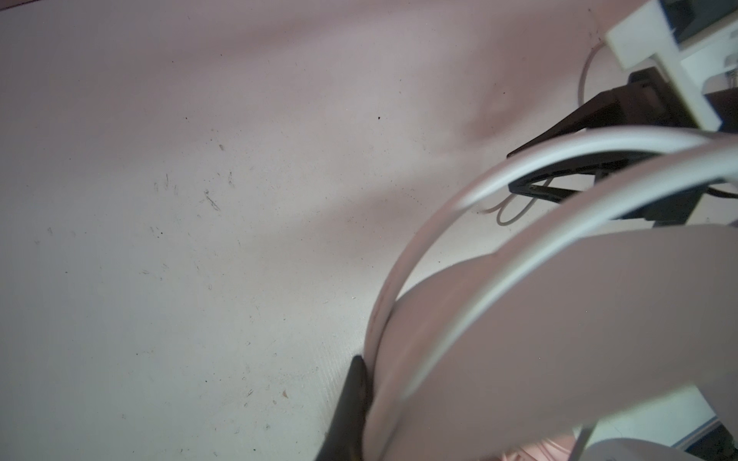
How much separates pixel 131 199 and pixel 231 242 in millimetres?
97

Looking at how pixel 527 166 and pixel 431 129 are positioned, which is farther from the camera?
pixel 431 129

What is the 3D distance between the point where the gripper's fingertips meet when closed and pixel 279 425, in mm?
245

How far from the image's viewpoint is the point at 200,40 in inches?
10.00

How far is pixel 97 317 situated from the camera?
24.2 cm

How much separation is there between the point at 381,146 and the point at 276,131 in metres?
0.110

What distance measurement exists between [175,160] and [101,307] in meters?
0.147

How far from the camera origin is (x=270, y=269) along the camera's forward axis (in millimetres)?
266

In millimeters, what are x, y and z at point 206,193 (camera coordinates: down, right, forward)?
(-31, -162, 256)

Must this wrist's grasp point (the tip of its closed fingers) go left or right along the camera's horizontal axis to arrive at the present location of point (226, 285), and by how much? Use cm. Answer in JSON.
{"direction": "left", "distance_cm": 14.4}

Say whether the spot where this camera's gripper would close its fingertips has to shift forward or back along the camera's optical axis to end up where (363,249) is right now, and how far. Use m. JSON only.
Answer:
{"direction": "forward", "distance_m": 0.188}

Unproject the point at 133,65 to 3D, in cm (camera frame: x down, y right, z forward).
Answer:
(-14.3, -22.6, 24.5)

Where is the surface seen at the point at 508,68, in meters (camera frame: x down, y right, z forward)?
(-0.176, 0.165, 0.308)

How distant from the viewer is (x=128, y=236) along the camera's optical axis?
24.5 centimetres

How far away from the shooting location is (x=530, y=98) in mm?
313

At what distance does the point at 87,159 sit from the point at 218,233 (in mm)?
130

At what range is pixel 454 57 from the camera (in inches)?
11.70

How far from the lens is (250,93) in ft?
0.859

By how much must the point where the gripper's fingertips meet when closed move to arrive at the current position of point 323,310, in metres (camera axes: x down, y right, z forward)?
(0.032, -0.050, 0.181)

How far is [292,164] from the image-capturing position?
269 millimetres

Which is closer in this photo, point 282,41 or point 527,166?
point 527,166

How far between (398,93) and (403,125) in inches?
1.31

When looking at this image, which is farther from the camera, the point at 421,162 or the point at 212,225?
the point at 421,162

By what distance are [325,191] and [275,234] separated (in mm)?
67

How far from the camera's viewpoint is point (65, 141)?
0.776 feet
